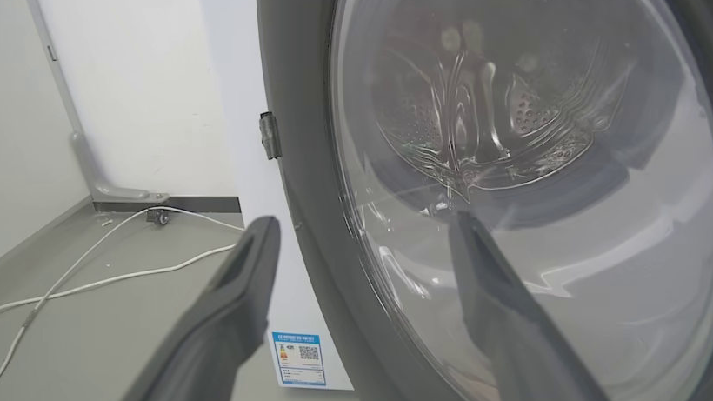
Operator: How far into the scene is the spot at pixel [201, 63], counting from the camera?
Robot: 102.9 cm or so.
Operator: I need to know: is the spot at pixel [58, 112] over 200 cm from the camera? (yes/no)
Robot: no
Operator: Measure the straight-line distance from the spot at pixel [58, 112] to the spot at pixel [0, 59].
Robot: I'd say 18.6 cm.
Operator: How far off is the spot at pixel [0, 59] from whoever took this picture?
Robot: 95.0 cm.
